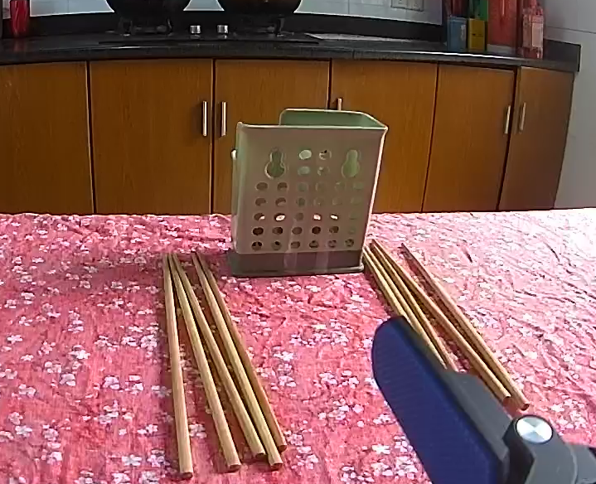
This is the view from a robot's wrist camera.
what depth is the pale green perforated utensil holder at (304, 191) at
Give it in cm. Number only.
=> 45.0
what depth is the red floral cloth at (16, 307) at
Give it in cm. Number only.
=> 37.4
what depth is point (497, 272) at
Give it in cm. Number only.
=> 52.9
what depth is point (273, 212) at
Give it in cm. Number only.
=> 45.2
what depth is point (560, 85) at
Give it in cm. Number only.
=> 189.7
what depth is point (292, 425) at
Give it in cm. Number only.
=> 30.7
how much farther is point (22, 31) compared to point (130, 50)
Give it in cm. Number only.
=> 26.9
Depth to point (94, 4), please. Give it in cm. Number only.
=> 173.8
